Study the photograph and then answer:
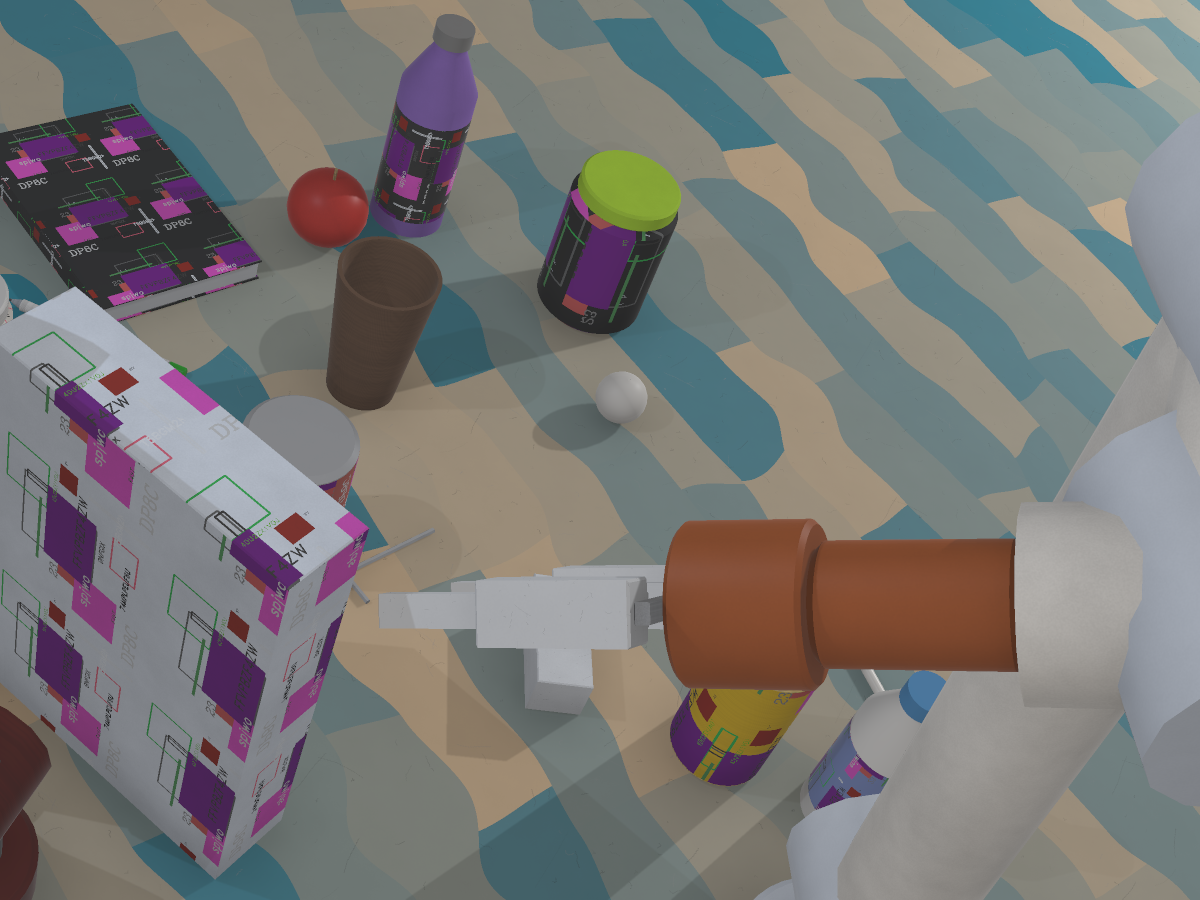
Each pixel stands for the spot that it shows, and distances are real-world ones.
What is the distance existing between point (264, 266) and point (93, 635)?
46.3 cm

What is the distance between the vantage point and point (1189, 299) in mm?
547

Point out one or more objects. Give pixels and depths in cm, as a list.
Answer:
- box [161, 579]: 79.7 cm
- hex key [385, 554]: 111.6 cm

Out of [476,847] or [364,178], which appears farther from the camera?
[364,178]

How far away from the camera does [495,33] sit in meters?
1.560

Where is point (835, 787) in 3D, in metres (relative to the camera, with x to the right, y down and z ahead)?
(0.149, 0.214, 1.043)

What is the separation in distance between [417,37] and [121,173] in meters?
0.367

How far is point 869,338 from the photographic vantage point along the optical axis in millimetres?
1422

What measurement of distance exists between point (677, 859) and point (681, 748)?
73 mm

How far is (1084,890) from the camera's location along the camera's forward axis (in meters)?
1.104

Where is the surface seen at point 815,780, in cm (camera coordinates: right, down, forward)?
(14.0, 21.4, 106.5)

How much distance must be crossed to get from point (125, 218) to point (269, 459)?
527 mm

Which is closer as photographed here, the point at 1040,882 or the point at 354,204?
the point at 1040,882

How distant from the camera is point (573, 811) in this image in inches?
40.57

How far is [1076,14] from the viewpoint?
1926 millimetres

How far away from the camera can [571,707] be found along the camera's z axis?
1.071m

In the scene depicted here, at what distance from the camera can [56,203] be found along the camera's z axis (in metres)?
1.221

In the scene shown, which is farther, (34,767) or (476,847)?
(476,847)
